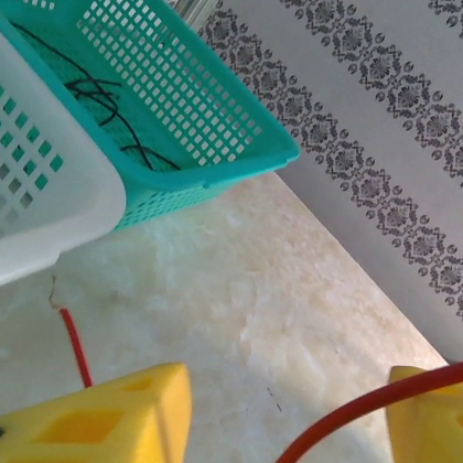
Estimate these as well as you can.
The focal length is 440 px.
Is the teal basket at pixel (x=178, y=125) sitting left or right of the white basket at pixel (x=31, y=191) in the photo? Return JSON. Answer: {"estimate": "right"}
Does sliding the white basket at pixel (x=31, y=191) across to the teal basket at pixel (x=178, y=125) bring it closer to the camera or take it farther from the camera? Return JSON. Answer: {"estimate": "farther"}
